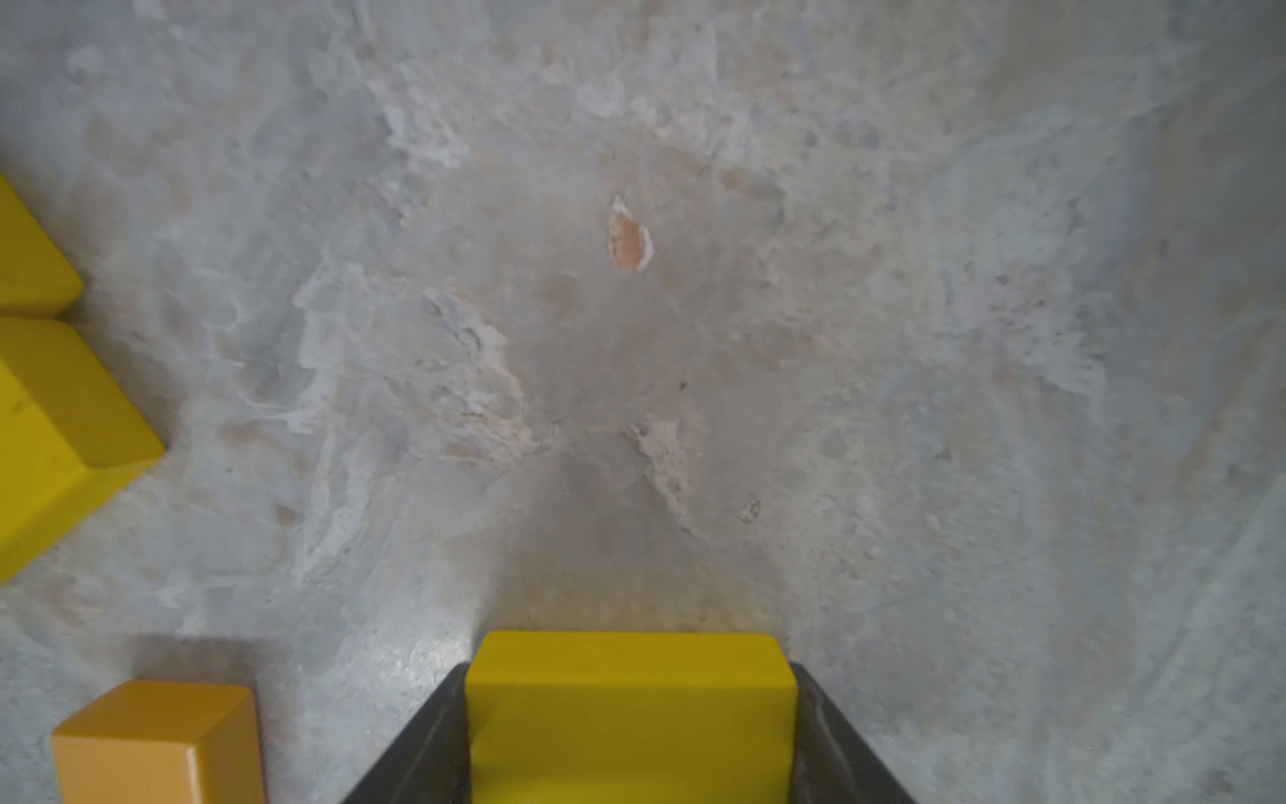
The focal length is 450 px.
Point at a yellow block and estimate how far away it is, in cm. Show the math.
Pixel: (623, 718)
Endpoints: (467, 717), (794, 717)
Apparent span = 794 - 467 = 327 px
True span: about 5.8 cm
Distance = focal length * true span / apparent span = 450 * 5.8 / 327 = 8.0 cm
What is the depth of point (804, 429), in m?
0.088
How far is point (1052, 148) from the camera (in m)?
0.080
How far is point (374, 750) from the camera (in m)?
0.102
